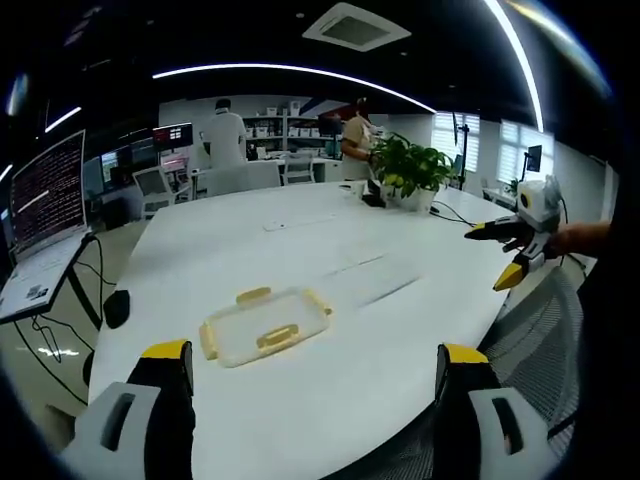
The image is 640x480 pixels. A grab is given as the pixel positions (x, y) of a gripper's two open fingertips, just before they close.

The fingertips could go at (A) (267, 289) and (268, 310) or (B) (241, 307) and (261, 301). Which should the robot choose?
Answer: A

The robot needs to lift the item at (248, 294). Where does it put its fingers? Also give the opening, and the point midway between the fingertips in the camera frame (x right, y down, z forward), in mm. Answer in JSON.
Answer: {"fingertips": [[234, 308], [275, 297]], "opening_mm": 73, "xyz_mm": [-100, 92, 331]}

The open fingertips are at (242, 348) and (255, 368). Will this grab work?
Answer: No

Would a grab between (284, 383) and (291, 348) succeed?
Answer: No

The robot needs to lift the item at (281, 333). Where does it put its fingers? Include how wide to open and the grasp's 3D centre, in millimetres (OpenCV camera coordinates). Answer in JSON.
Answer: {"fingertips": [[269, 330], [307, 351]], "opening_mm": 65, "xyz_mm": [-39, 127, 267]}

